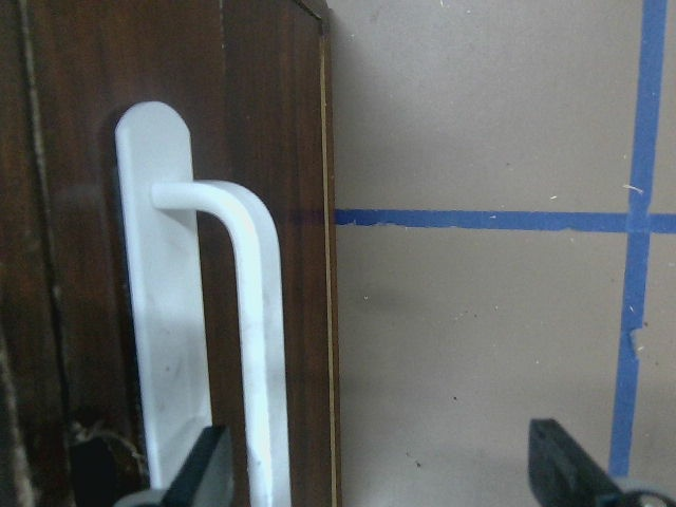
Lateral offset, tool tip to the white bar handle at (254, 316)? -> Left by 3.5 cm
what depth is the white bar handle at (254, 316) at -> ~13.1 cm
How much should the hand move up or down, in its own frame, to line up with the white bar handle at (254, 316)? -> Up by 4.5 cm
